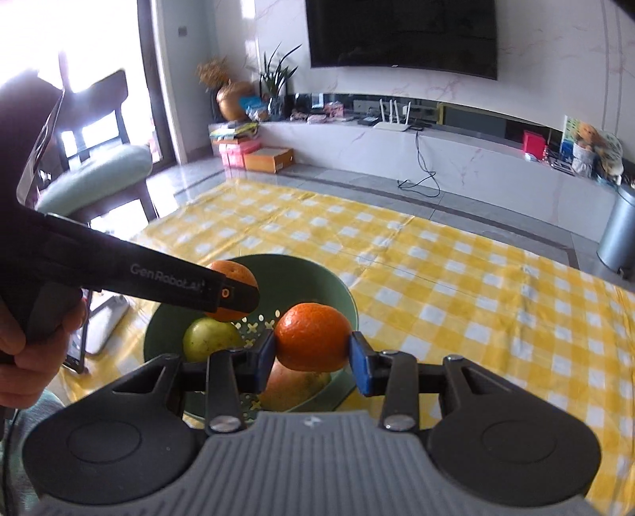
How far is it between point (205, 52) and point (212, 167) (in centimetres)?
117.2

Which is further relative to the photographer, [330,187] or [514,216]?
[330,187]

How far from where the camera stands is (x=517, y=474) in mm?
35

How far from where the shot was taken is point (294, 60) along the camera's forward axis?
178.7 centimetres

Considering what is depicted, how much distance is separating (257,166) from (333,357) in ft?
6.709

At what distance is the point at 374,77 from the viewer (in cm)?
158.9

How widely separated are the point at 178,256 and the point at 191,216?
0.152 m

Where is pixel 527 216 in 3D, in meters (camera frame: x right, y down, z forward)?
(1.163, -0.277, 1.290)

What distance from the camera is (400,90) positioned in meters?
1.555

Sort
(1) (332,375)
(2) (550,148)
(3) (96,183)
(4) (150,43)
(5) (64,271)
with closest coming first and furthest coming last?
(5) (64,271)
(1) (332,375)
(3) (96,183)
(2) (550,148)
(4) (150,43)

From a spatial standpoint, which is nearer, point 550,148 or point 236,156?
point 550,148

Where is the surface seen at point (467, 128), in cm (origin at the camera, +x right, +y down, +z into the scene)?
(93.9, -84.1, 149.3)

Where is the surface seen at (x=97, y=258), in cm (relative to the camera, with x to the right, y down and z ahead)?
(-7.5, -0.3, 8.4)

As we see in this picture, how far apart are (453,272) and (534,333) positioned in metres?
0.150

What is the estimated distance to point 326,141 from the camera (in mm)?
1802

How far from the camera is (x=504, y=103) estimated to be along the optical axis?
1.226 m

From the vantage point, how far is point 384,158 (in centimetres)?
163.8

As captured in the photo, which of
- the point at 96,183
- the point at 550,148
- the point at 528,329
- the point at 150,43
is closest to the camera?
the point at 528,329

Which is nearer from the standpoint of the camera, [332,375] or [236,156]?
[332,375]

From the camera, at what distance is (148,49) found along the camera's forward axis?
173.9 cm

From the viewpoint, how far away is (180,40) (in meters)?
1.853

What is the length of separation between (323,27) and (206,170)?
1424mm

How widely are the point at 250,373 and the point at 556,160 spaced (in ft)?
5.955
